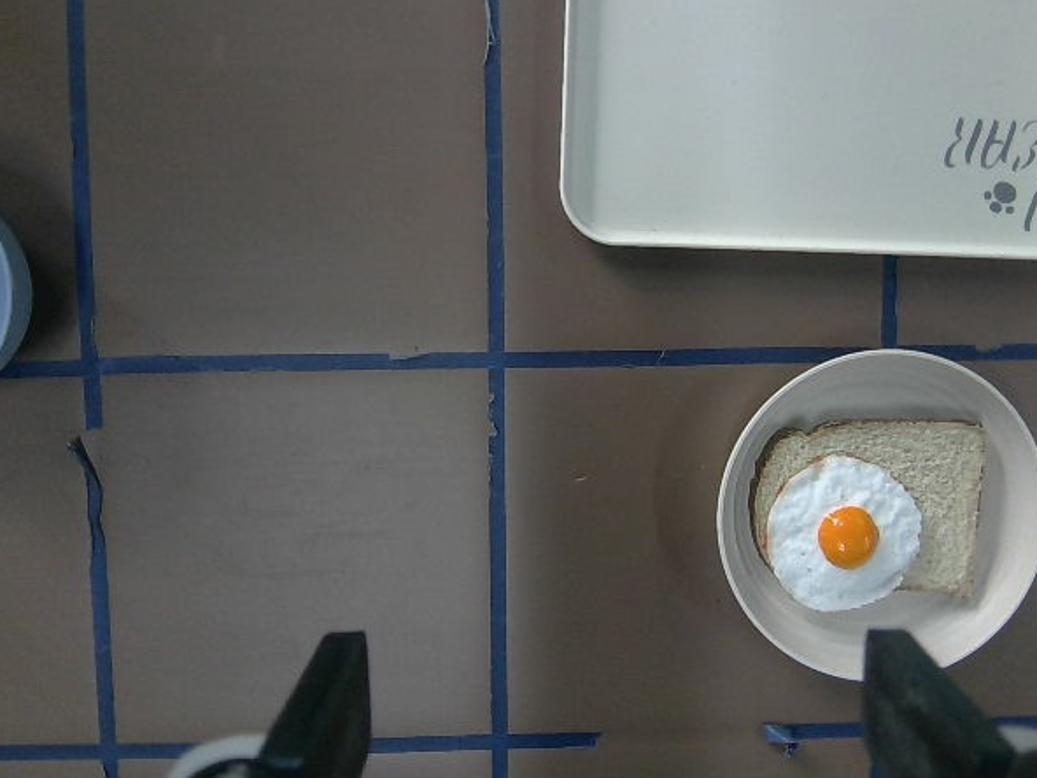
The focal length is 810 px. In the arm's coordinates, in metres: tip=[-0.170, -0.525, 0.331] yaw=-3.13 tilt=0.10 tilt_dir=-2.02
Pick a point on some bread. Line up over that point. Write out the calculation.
Bread: pixel (936, 458)
Going straight down, the gripper lands at: (546, 443)
Error right in the picture ≈ 0.233 m
Error up in the picture ≈ -0.012 m
Picture right, in the arm's axes = (cos(yaw), sin(yaw)) = (cos(-3.13), sin(-3.13)) = (-1.000, -0.012)
Picture up, in the arm's axes = (-sin(yaw), cos(yaw)) = (0.012, -1.000)
Move = error right * picture right + error up * picture up = 0.233 * (-1.000, -0.012) + (-0.012) * (0.012, -1.000) = (-0.233, 0.009) m
New position = tip + move = (-0.170, -0.525) + (-0.233, 0.009) = (-0.403, -0.516) m
Distance to move = sqrt((-0.233)^2 + 0.009^2) = 0.233 m
Already lined up (within 0.02 m)? 0.233 >= 0.02, so no
